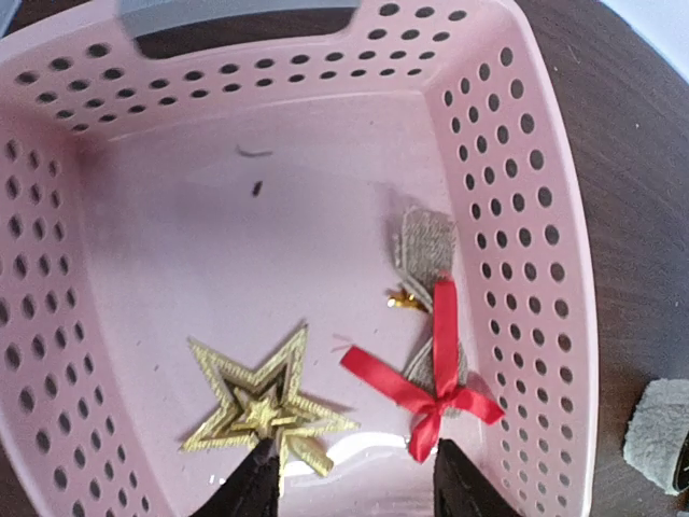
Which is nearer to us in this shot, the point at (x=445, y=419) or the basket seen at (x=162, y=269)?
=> the basket seen at (x=162, y=269)
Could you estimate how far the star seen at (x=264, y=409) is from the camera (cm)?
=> 16.4 cm
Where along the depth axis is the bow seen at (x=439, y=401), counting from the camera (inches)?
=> 7.0 in
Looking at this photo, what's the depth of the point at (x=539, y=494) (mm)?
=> 152 mm
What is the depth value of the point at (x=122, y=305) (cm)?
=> 14.7 cm
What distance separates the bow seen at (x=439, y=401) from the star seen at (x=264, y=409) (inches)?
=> 3.5 in
